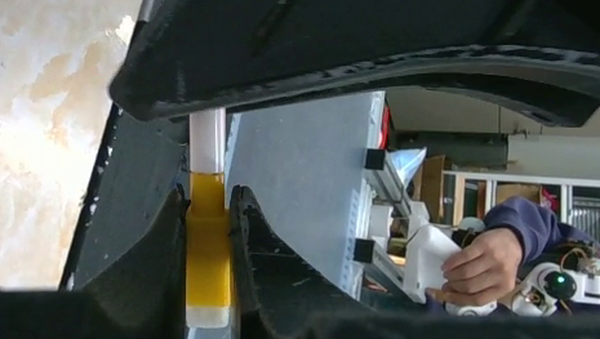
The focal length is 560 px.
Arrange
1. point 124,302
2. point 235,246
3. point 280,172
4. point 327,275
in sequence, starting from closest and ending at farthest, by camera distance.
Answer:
1. point 124,302
2. point 235,246
3. point 280,172
4. point 327,275

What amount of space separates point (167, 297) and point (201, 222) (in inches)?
1.93

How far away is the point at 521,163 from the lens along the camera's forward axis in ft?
13.443

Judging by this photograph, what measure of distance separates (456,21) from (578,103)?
5.8 centimetres

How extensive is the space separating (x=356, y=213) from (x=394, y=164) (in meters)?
0.107

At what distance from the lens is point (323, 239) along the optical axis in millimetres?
617

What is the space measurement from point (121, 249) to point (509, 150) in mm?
4173

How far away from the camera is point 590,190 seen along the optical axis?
3866 millimetres

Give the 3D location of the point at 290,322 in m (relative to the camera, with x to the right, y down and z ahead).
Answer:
(-0.001, 0.018, 0.069)

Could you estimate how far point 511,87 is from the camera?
15.3 centimetres

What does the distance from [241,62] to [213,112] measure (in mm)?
15

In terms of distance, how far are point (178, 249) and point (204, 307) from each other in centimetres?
3.2

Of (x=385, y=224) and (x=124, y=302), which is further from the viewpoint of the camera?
(x=385, y=224)

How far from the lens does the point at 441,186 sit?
13.687 ft

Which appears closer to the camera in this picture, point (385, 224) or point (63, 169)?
point (63, 169)

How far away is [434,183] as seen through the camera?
4200 millimetres

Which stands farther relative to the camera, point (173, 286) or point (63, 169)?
point (63, 169)

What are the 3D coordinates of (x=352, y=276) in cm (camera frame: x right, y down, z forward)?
(6.4, 13.7, 74.9)

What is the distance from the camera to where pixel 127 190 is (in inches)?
11.12

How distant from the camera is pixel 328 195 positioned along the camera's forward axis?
628mm

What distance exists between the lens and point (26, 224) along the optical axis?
8.65 inches

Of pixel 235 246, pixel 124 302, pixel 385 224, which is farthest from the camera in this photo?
pixel 385 224

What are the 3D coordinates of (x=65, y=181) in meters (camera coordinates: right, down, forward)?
(-0.106, 0.006, 0.241)
